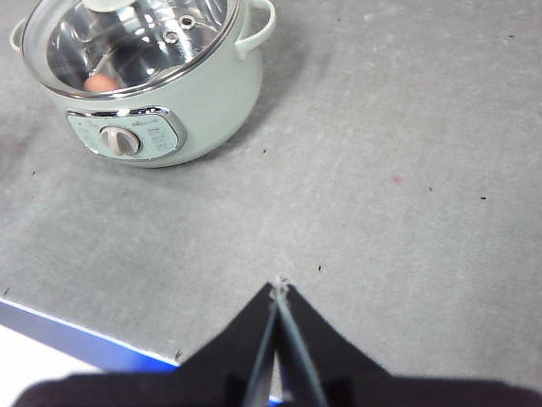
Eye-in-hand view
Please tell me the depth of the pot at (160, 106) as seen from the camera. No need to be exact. 0.42 metres
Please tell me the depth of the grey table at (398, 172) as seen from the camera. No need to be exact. 0.47 metres
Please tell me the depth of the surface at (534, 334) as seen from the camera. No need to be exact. 0.37 metres
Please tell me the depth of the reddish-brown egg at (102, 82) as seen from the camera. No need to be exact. 0.51 metres
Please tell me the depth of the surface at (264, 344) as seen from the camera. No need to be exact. 0.10 metres
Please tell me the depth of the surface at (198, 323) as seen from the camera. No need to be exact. 0.43 metres
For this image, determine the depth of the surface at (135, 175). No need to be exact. 0.53 metres
